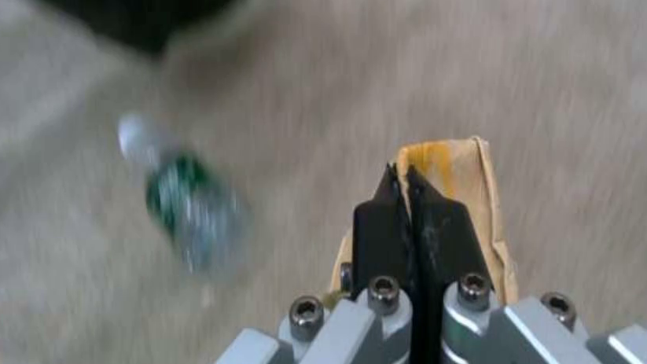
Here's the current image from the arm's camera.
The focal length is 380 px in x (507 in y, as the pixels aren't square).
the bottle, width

~5.6 cm

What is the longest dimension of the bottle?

~16.2 cm

